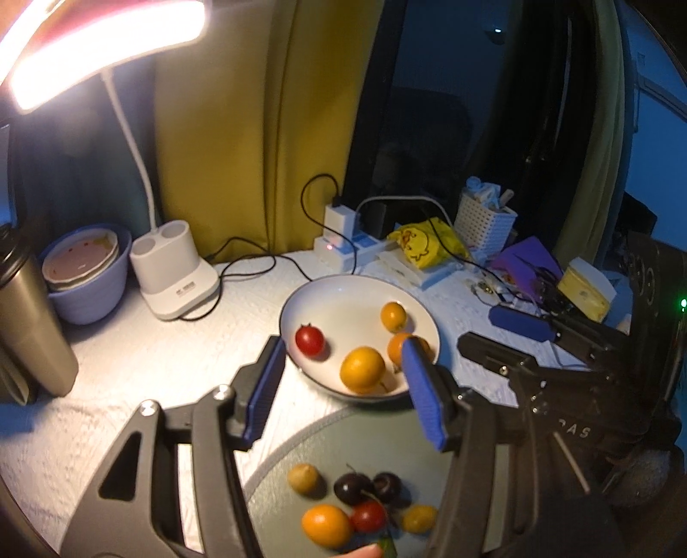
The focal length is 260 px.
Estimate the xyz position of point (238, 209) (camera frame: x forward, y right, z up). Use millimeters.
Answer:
(338, -144, 95)

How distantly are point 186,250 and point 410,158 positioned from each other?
48.7 cm

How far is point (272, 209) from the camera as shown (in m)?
0.373

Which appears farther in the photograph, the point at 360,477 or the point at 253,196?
the point at 253,196

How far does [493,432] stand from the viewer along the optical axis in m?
0.056

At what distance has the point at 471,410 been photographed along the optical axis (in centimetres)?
6.7

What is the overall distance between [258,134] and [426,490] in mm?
400

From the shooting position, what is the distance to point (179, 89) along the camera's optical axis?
0.190m

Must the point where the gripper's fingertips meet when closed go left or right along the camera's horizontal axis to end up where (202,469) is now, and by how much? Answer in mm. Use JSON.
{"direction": "left", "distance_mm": 34}

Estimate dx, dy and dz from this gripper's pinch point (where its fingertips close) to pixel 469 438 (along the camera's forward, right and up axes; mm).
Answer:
(-75, 35, -9)

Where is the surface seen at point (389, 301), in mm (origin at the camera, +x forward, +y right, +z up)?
(338, 62, -30)

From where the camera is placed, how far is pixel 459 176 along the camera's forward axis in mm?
665

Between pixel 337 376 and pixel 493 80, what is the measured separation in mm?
855

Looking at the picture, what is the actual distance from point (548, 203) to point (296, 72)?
3.313 ft

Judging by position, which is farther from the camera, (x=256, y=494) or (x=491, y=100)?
(x=491, y=100)

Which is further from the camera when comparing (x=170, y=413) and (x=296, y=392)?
(x=296, y=392)

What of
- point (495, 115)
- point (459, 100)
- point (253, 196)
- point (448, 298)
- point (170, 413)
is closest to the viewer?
point (170, 413)

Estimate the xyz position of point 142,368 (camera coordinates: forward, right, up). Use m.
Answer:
(0.204, -0.208, -0.095)

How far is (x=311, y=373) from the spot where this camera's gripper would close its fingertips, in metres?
0.125

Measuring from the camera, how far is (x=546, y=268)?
0.432m

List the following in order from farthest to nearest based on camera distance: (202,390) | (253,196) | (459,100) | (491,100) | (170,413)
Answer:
(491,100) → (459,100) → (253,196) → (202,390) → (170,413)

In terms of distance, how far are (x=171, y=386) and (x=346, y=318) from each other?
0.214 meters

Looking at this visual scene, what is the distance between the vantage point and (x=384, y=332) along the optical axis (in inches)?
12.10

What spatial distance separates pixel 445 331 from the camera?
0.328 m

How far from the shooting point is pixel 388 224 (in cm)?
43.3

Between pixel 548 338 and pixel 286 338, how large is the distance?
237 millimetres

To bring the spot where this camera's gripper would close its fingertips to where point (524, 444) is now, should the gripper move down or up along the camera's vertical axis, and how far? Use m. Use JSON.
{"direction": "down", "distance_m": 0.017}
